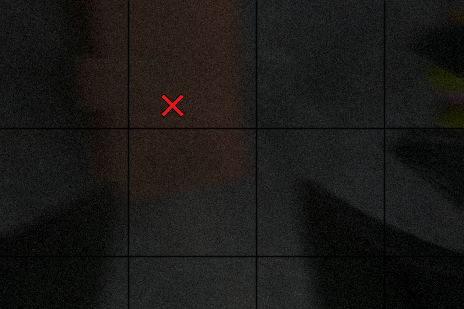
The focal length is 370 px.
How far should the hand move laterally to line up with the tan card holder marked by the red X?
Left 15 mm
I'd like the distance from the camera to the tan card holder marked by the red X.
168 mm
